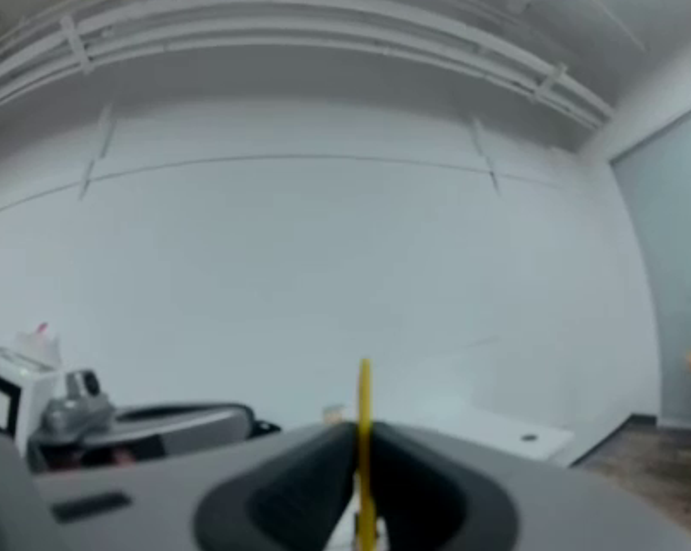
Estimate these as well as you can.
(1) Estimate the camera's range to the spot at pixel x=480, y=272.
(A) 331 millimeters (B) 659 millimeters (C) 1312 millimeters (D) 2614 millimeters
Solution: C
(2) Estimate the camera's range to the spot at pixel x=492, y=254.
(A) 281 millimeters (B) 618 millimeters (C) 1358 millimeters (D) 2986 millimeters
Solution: C
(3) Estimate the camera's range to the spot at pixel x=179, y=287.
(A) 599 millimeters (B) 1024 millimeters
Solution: B
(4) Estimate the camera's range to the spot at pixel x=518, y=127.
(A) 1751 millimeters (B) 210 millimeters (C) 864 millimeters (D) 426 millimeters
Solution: A
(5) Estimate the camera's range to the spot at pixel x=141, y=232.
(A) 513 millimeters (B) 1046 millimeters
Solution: B
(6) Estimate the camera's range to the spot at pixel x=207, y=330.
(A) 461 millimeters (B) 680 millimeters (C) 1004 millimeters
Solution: C
